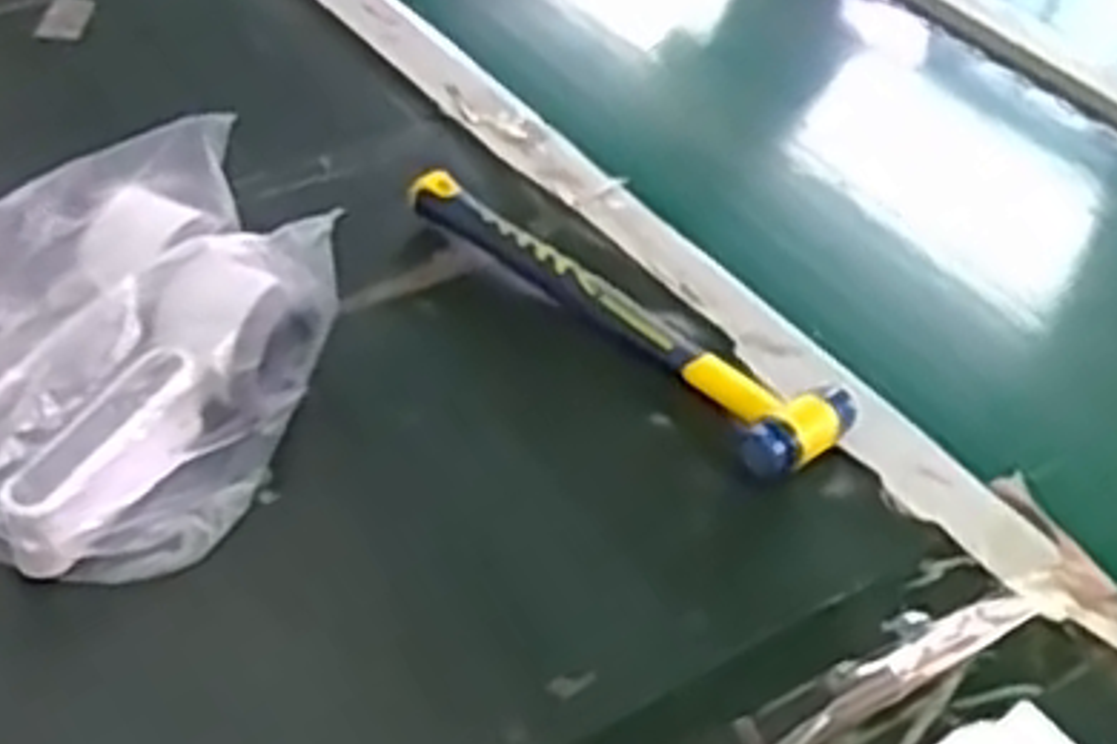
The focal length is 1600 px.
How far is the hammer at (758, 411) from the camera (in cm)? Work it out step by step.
Opposite edges: (409, 202), (841, 439)
Physical span parallel to the image plane ≈ 22.9 cm
Span in the image = √((841 - 409)² + (439 - 202)²) = 493 px
Depth = focal length · physical span / span in the image = 1600 · 22.9 / 493 = 74.3 cm
